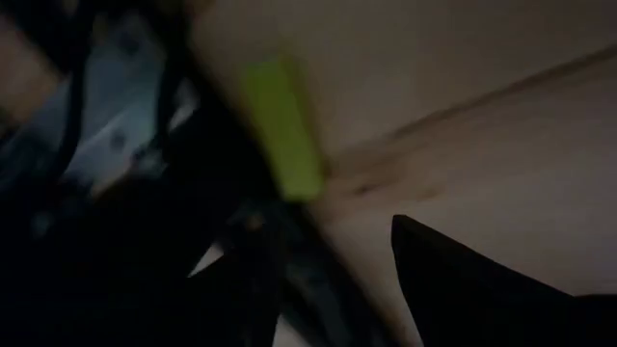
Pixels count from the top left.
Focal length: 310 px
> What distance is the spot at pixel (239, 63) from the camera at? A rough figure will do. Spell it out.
one hundred fifty-five millimetres
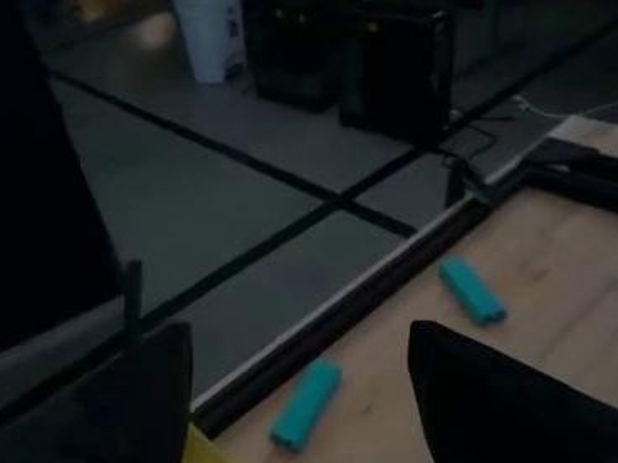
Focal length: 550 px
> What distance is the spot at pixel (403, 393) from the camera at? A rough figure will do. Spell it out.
four hundred twenty-three millimetres
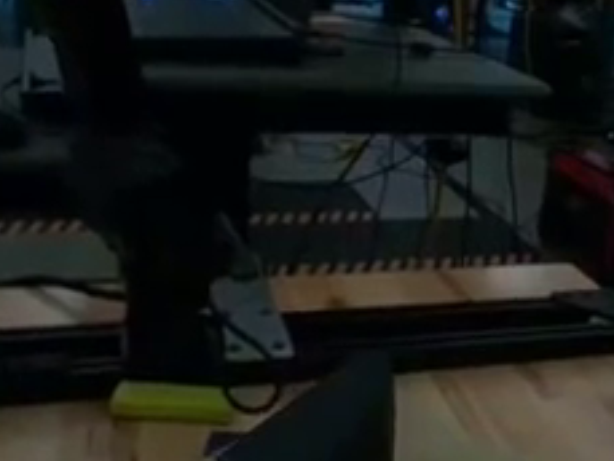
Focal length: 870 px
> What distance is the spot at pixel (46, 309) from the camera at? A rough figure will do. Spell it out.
seven hundred twelve millimetres
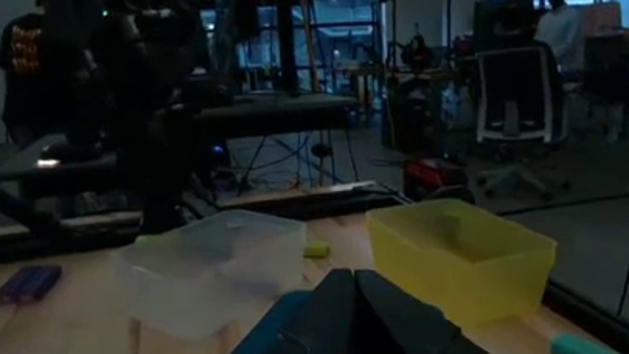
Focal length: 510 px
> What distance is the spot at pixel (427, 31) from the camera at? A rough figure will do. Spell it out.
five thousand two hundred sixty-nine millimetres
